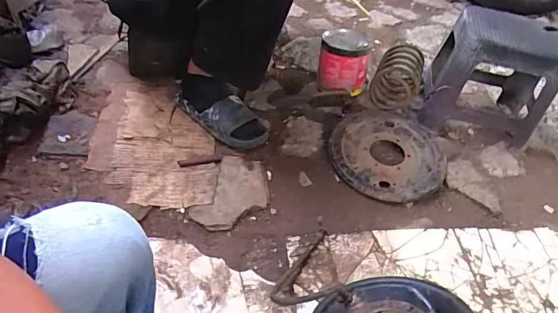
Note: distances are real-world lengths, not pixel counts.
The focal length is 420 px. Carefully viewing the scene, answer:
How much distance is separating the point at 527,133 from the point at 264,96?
2.505 feet

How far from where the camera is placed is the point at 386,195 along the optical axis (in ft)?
3.391

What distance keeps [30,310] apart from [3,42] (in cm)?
99.5

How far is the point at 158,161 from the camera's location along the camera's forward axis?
1.009 m

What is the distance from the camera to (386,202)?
1.027 metres

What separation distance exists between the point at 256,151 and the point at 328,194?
21.7cm

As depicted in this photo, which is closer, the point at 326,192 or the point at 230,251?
the point at 230,251

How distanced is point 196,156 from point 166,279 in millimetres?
331

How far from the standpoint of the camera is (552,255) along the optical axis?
974 millimetres

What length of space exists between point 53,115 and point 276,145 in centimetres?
55.8

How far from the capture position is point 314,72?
4.605 feet

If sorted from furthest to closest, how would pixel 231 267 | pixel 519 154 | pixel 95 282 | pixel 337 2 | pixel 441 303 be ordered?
1. pixel 337 2
2. pixel 519 154
3. pixel 231 267
4. pixel 441 303
5. pixel 95 282

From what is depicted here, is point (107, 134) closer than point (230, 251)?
No

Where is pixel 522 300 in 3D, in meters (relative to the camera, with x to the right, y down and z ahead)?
(0.506, 0.301, 0.881)

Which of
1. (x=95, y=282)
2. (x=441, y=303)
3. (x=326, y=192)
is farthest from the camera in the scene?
(x=326, y=192)

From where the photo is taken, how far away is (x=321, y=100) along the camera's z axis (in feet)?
4.028

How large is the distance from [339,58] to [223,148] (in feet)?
1.417

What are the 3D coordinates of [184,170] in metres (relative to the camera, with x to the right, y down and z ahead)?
(-0.224, 0.033, 1.002)

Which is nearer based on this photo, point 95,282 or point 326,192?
point 95,282

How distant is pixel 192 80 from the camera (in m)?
1.181

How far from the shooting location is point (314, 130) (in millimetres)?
1185

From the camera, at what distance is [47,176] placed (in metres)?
0.925

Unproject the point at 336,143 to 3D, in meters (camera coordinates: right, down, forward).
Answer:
(0.151, -0.033, 1.108)
